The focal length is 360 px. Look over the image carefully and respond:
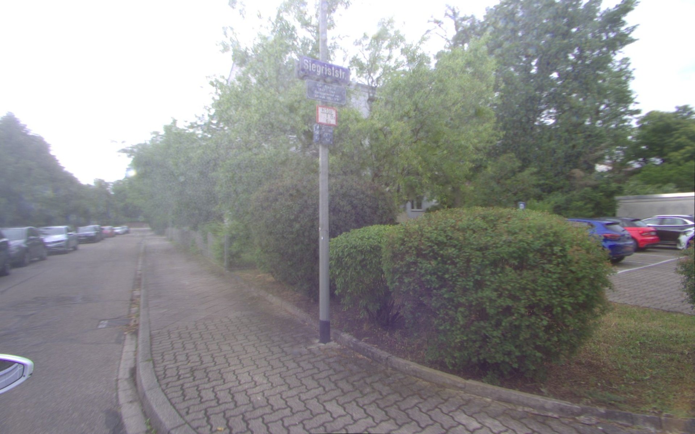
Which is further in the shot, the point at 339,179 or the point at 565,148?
the point at 565,148

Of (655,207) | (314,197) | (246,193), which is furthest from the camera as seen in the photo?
(655,207)

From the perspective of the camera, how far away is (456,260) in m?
2.86

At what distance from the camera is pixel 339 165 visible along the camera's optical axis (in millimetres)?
5998

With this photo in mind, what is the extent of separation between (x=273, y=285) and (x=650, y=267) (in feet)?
38.0

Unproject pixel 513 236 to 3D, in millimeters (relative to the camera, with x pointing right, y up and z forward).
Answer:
(1320, -97, 2836)

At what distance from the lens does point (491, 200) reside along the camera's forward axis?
51.9 feet

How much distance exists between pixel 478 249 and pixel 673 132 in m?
53.2

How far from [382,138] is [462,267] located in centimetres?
367

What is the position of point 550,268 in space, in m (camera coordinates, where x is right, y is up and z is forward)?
(1.49, -0.32, 2.62)

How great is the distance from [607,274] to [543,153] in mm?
25512

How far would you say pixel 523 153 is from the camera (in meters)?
25.5

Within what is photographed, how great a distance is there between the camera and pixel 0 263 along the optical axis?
10.3m

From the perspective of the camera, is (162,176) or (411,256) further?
(162,176)

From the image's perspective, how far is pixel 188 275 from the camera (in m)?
9.61

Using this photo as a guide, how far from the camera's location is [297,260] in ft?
19.2

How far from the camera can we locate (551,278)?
2643mm

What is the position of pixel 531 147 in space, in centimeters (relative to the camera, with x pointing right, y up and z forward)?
(1318, 523, 2547)

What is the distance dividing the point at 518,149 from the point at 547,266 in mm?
27426

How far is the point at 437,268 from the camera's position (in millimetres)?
2923

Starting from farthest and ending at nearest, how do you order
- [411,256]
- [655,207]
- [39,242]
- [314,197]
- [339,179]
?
[655,207] → [39,242] → [339,179] → [314,197] → [411,256]

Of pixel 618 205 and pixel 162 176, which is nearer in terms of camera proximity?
pixel 162 176

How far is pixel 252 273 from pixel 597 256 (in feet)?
25.2
